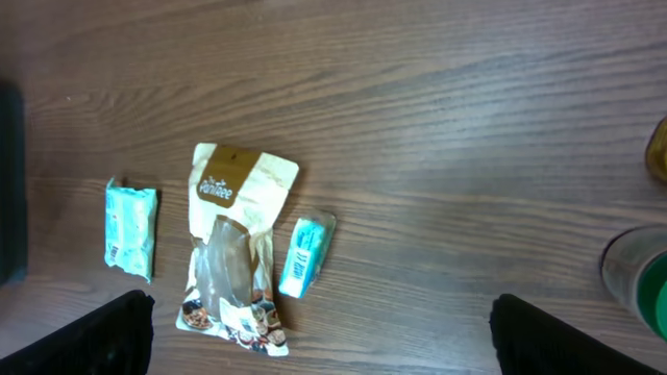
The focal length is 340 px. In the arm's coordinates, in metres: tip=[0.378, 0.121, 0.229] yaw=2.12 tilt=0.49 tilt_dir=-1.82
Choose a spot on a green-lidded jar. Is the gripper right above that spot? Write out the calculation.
Green-lidded jar: at (641, 281)
Spot straight below the gripper: (420, 204)
Gap right in the picture ≈ 0.140 m
Gap up in the picture ≈ -0.032 m
Picture right, in the arm's axes = (cos(yaw), sin(yaw)) = (cos(2.12), sin(2.12)) = (-0.522, 0.853)
Picture up, in the arm's axes = (-sin(yaw), cos(yaw)) = (-0.853, -0.522)
Move = gap right * picture right + gap up * picture up = 0.140 * (-0.522, 0.853) + (-0.032) * (-0.853, -0.522) = (-0.046, 0.136) m
Goal = tip + move = (0.378, 0.121) + (-0.046, 0.136) = (0.332, 0.257) m
Distance to move = sqrt((-0.046)^2 + 0.136^2) = 0.144 m
Lined up (within 0.02 m)? 0.144 >= 0.02, so no
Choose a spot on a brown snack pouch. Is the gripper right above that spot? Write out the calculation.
Brown snack pouch: at (235, 245)
Spot straight below the gripper: (420, 204)
Gap right in the picture ≈ -0.174 m
Gap up in the picture ≈ -0.046 m
Picture right, in the arm's axes = (cos(yaw), sin(yaw)) = (cos(2.12), sin(2.12)) = (-0.522, 0.853)
Picture up, in the arm's axes = (-sin(yaw), cos(yaw)) = (-0.853, -0.522)
Move = gap right * picture right + gap up * picture up = -0.174 * (-0.522, 0.853) + (-0.046) * (-0.853, -0.522) = (0.130, -0.124) m
Goal = tip + move = (0.378, 0.121) + (0.130, -0.124) = (0.508, -0.003) m
Distance to move = sqrt(0.130^2 + (-0.124)^2) = 0.180 m
Lined up (within 0.02 m)? 0.180 >= 0.02, so no
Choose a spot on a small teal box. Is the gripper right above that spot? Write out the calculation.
Small teal box: at (305, 255)
Spot straight below the gripper: (420, 204)
Gap right in the picture ≈ -0.095 m
Gap up in the picture ≈ -0.046 m
Picture right, in the arm's axes = (cos(yaw), sin(yaw)) = (cos(2.12), sin(2.12)) = (-0.522, 0.853)
Picture up, in the arm's axes = (-sin(yaw), cos(yaw)) = (-0.853, -0.522)
Move = gap right * picture right + gap up * picture up = -0.095 * (-0.522, 0.853) + (-0.046) * (-0.853, -0.522) = (0.089, -0.057) m
Goal = tip + move = (0.378, 0.121) + (0.089, -0.057) = (0.467, 0.064) m
Distance to move = sqrt(0.089^2 + (-0.057)^2) = 0.106 m
Lined up (within 0.02 m)? 0.106 >= 0.02, so no
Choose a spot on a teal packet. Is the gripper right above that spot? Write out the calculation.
Teal packet: at (131, 227)
Spot straight below the gripper: (420, 204)
Gap right in the picture ≈ -0.354 m
Gap up in the picture ≈ -0.048 m
Picture right, in the arm's axes = (cos(yaw), sin(yaw)) = (cos(2.12), sin(2.12)) = (-0.522, 0.853)
Picture up, in the arm's axes = (-sin(yaw), cos(yaw)) = (-0.853, -0.522)
Move = gap right * picture right + gap up * picture up = -0.354 * (-0.522, 0.853) + (-0.048) * (-0.853, -0.522) = (0.226, -0.277) m
Goal = tip + move = (0.378, 0.121) + (0.226, -0.277) = (0.604, -0.156) m
Distance to move = sqrt(0.226^2 + (-0.277)^2) = 0.357 m
Lined up (within 0.02 m)? 0.357 >= 0.02, so no
